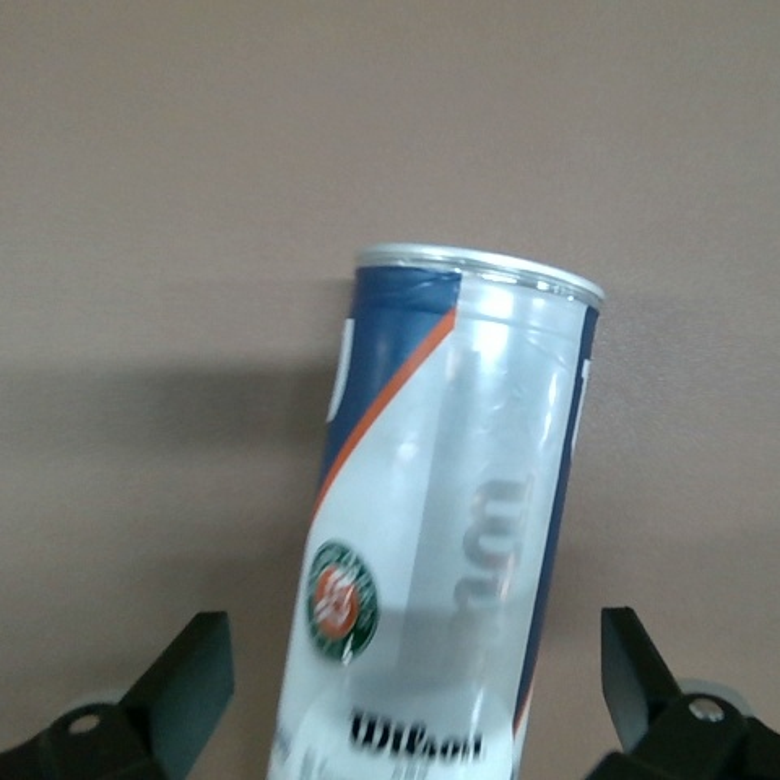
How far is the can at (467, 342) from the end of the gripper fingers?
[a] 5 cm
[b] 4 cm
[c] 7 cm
[c] 7 cm
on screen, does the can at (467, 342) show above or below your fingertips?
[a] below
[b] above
[b] above
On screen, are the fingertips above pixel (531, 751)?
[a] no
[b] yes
[b] yes
